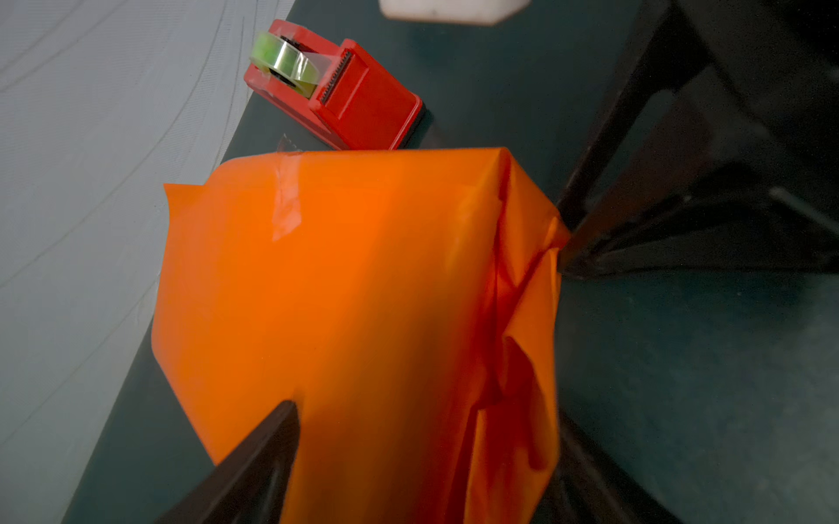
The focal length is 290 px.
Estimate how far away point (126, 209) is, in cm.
37.1
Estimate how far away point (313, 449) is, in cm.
8.9
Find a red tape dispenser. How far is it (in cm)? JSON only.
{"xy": [356, 104], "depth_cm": 18.2}
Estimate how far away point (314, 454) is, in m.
0.09
